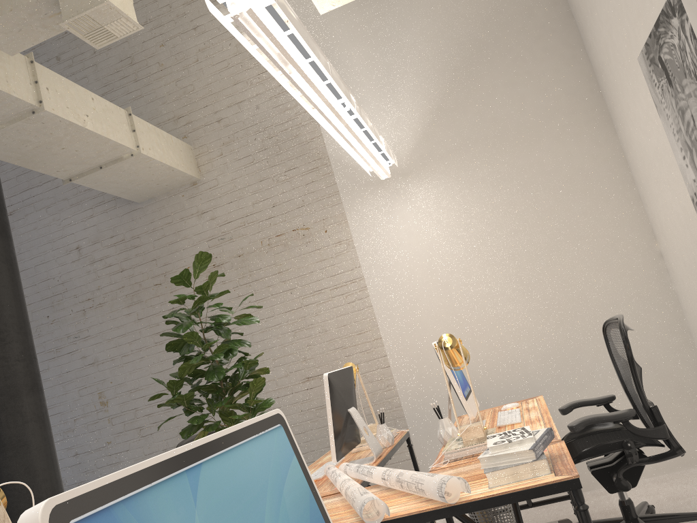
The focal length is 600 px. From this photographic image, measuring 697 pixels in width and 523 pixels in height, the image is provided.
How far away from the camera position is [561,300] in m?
4.14

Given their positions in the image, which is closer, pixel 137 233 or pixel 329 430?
pixel 329 430

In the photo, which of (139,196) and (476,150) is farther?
(139,196)

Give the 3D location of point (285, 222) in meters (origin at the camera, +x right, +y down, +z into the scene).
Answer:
(-0.49, -0.38, 4.71)

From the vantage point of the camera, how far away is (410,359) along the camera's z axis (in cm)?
438

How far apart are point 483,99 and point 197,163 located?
232 centimetres

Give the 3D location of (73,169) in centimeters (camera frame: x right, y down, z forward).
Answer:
(-186, -68, 409)

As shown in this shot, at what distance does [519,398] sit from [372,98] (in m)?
2.45

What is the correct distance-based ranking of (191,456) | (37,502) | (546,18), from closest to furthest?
1. (191,456)
2. (37,502)
3. (546,18)

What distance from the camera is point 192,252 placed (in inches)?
193

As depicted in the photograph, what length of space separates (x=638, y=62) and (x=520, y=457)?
7.93ft

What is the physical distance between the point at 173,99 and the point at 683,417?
177 inches

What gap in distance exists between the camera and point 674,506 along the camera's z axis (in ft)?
10.9

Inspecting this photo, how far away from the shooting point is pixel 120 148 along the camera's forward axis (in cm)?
398

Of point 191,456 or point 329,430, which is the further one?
point 329,430

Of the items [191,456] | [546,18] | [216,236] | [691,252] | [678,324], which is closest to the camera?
[191,456]

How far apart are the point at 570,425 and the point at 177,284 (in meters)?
1.86

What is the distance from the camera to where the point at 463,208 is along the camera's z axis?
436cm

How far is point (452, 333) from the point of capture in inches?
170

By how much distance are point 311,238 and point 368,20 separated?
174 centimetres

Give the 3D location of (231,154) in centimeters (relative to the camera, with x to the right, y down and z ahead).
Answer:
(-94, -93, 487)

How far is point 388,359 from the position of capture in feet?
14.5

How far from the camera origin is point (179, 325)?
221cm
